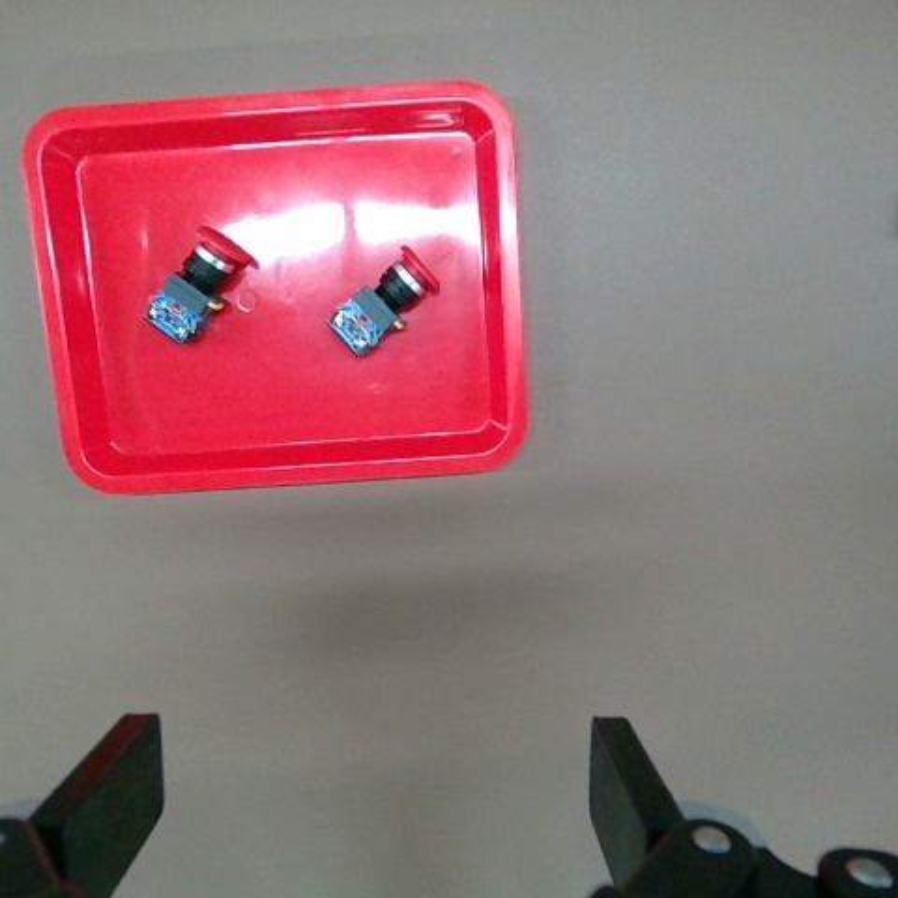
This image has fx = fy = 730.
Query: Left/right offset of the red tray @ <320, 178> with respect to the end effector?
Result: Probably 64 mm left.
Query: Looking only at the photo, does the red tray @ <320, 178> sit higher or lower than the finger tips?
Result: In the photo, the red tray @ <320, 178> appears higher than the finger tips.
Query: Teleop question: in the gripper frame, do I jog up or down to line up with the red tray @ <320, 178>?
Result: It's up.
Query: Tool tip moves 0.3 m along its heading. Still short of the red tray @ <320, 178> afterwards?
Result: Yes
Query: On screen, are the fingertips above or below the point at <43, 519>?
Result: The fingertips appear below the point at <43, 519> in the frame.
